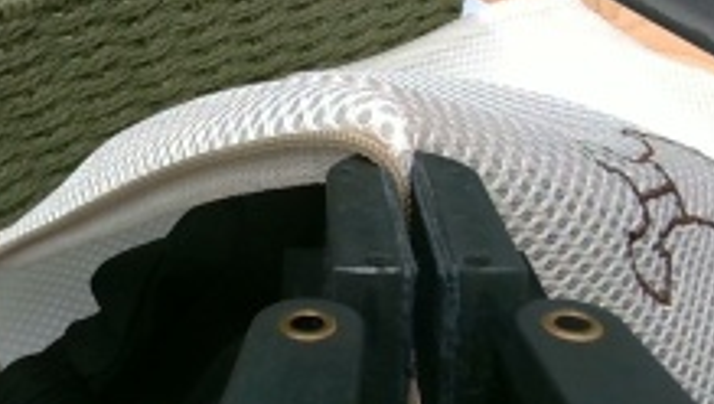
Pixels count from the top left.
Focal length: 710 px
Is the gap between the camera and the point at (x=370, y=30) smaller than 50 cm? yes
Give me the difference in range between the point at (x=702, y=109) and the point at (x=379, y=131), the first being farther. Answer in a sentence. The depth offset of the point at (x=702, y=109) relative to the point at (x=379, y=131) is 24.7 cm.
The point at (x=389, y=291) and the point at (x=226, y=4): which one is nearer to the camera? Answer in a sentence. Out of the point at (x=389, y=291) and the point at (x=226, y=4), closest to the camera is the point at (x=389, y=291).
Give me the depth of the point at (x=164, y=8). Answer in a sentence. The z-distance from the camera to the point at (x=164, y=8) is 27.9 cm.
